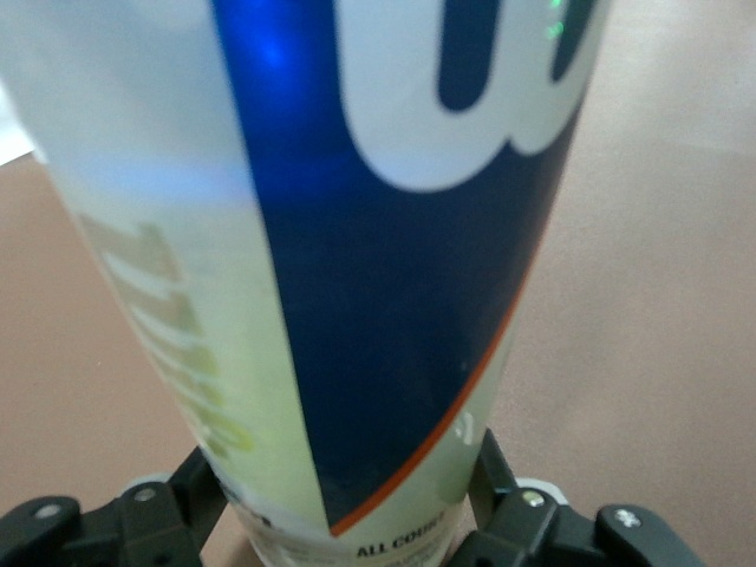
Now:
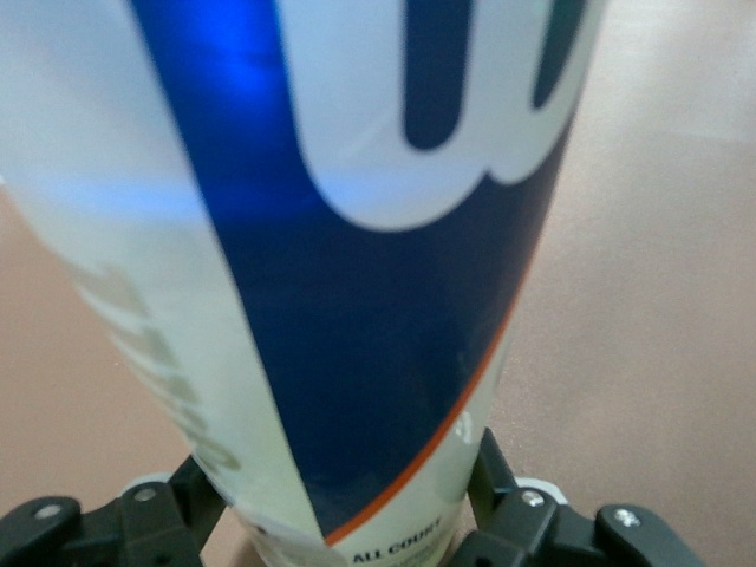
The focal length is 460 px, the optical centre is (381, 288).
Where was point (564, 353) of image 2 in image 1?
[552, 365]
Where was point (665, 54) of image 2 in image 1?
[666, 63]
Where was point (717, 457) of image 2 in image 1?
[702, 475]
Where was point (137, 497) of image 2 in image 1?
on the gripper
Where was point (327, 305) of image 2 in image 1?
moved
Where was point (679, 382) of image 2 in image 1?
[667, 397]
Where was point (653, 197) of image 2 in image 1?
[648, 208]
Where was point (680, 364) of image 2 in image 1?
[669, 378]
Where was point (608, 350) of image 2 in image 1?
[597, 362]
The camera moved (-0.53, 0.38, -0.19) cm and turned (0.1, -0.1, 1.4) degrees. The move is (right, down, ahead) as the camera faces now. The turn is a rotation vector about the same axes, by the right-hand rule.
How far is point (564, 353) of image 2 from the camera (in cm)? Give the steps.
Match in image 1: (552, 365)
Lens distortion: small
With the camera's turn undone = (552, 365) rotated by (-0.1, 0.1, -1.4) degrees = (555, 362)
Disparity in x = 555 - 564 = -9 px, too small to triangulate
Depth ≈ 21.9 cm
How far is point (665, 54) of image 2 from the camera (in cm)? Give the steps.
Match in image 1: (666, 63)
Lens distortion: small
With the camera's turn undone = (666, 63) rotated by (-0.1, 0.1, -1.4) degrees = (661, 57)
Disparity in x = 661 - 665 = -4 px, too small to triangulate
Depth ≈ 48.1 cm
